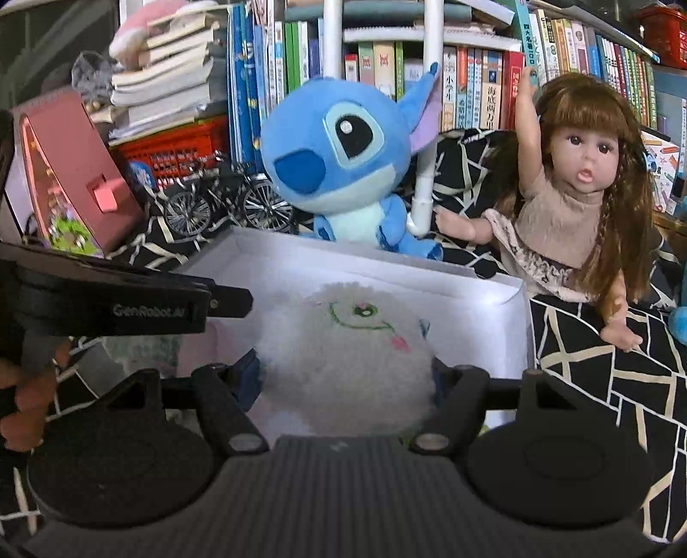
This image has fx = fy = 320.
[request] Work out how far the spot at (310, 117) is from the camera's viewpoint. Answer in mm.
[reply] The range from the camera to the spot at (310, 117) is 229 mm.
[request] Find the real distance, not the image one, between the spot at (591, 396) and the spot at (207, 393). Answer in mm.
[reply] The Euclidean distance from the spot at (591, 396) to the spot at (207, 393) measures 258 mm.
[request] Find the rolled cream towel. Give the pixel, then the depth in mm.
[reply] I don't see any rolled cream towel in this image.
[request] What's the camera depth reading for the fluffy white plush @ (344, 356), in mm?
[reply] Looking through the camera, the fluffy white plush @ (344, 356) is about 114 mm away.
